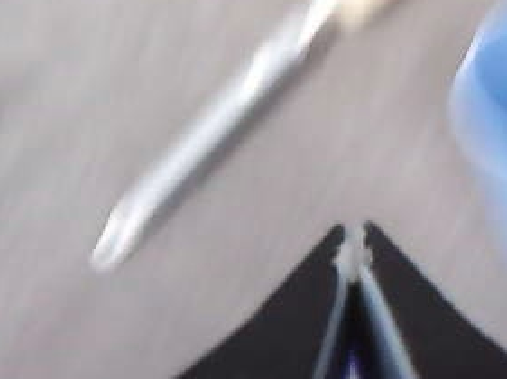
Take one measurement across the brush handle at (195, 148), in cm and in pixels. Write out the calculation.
Real span ≈ 20.6 cm
Opposite edges: (92, 263), (328, 2)
Span in pixels = √((328 - 92)² + (263 - 2)²) = 352 px
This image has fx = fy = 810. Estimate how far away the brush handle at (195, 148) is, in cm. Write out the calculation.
Depth = focal length · real span / span in pixels = 810 · 20.6 / 352 = 47.4 cm
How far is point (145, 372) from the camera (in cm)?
39.4
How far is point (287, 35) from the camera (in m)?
0.517
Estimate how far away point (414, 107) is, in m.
0.470
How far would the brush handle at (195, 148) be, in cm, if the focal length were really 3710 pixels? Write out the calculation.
Depth = focal length · real span / span in pixels = 3710 · 20.6 / 352 = 217.1 cm
